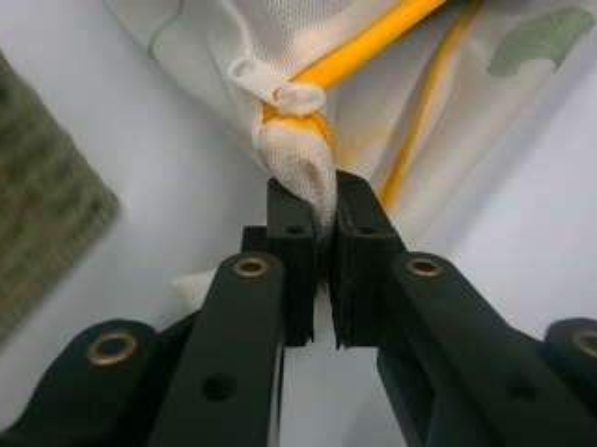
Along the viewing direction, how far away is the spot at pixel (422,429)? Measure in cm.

6.8 cm.

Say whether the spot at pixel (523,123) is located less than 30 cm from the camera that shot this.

Yes.

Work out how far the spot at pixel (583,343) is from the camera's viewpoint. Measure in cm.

6.2 cm.

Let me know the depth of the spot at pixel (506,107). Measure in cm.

16.7 cm.

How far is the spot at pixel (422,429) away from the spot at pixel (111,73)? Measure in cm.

17.8 cm.

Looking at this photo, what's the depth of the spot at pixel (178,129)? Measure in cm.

16.3 cm.

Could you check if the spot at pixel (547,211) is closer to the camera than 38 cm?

Yes.

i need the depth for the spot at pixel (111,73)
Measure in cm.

17.3 cm.

